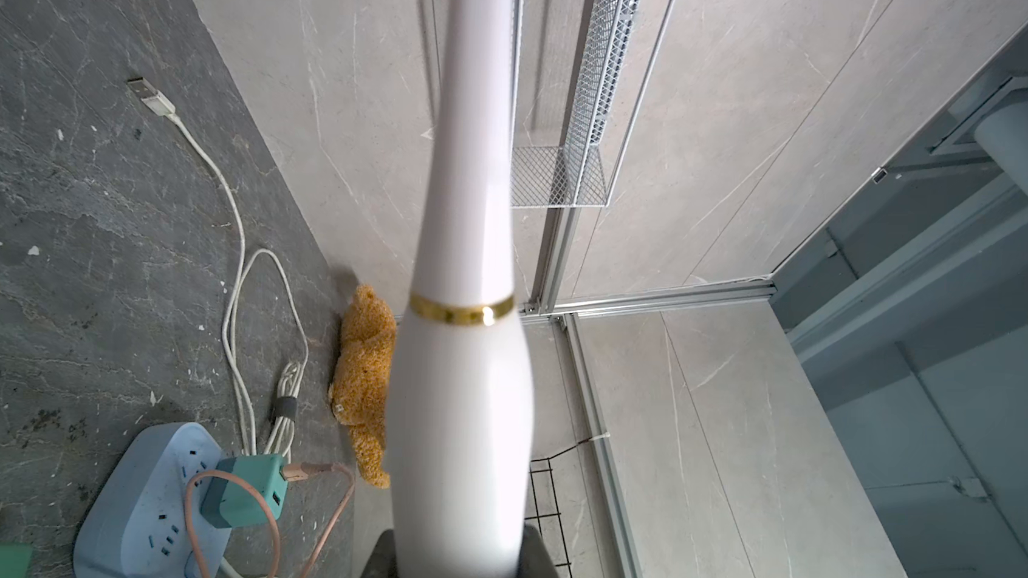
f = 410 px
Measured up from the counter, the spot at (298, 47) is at 0.073 m.
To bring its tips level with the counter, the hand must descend 0.213 m.
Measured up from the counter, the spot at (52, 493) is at 0.000 m.
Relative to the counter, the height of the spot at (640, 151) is 0.496 m.
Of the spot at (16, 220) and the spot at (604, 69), the spot at (604, 69) is higher.
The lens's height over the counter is 0.218 m.
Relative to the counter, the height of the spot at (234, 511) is 0.053 m.
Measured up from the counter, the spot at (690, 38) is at 0.503 m.
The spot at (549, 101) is 0.354 m above the counter.
